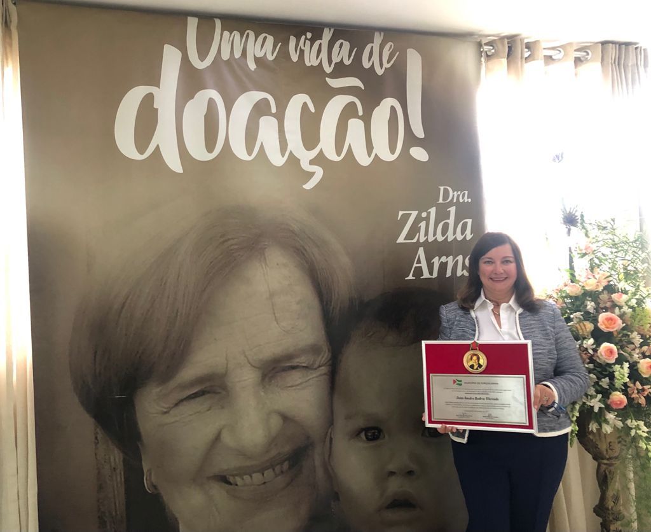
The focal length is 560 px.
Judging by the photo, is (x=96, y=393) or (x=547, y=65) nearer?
(x=96, y=393)

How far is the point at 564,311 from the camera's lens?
2.29m

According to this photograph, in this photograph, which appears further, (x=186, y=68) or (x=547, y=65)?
(x=547, y=65)

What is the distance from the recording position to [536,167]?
273cm

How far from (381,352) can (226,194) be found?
0.98 meters

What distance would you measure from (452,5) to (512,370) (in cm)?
159

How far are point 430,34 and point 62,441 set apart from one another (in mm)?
2435

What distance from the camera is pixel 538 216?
2713mm

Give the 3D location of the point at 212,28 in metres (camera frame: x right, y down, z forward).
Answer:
(-0.49, -1.03, 2.40)

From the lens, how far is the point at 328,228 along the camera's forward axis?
8.13 ft

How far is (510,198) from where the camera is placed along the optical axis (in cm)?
270

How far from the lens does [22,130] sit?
2.21m

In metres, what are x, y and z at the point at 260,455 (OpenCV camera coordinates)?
(-0.27, 0.79, 2.33)

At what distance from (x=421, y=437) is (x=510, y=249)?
3.20ft

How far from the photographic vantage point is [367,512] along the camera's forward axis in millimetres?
2455

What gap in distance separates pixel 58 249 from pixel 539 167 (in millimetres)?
2220

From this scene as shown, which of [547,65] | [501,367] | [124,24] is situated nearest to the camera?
[501,367]

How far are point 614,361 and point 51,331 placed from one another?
2.20m

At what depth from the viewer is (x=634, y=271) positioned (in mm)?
2342

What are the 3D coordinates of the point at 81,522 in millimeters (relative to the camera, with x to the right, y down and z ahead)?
(-964, 1014, 2195)

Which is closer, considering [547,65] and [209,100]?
[209,100]

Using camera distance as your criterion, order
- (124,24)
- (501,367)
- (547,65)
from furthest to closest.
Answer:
(547,65) → (124,24) → (501,367)

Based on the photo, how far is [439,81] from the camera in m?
2.65
